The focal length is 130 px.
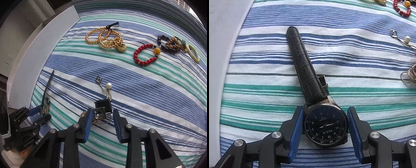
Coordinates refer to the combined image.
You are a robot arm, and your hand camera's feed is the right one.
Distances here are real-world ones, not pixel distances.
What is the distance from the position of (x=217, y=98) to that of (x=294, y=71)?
10.0cm

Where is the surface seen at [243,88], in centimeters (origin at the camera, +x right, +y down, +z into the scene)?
(-7.9, 0.6, 13.4)

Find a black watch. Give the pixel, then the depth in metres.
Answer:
(325, 127), 0.099 metres

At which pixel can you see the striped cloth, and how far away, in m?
(358, 39), 0.161 m

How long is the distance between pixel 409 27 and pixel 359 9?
111 mm

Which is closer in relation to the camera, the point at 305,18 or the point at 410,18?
the point at 305,18

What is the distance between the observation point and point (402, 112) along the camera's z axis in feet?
0.42

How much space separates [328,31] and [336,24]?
0.81 inches

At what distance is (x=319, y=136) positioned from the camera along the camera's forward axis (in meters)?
0.10

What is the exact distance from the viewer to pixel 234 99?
128mm

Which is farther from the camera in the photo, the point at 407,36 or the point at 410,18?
the point at 410,18

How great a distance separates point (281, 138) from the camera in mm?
75

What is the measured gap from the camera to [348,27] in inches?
6.63

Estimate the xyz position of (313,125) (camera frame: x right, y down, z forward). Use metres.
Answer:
(0.000, 0.033, 0.100)

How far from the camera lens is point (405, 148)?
0.190 feet

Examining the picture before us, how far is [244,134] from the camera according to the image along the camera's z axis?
0.12m

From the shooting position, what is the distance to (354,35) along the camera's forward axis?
0.533 feet

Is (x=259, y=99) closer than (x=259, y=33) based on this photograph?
Yes

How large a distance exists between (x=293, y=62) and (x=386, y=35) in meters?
0.15
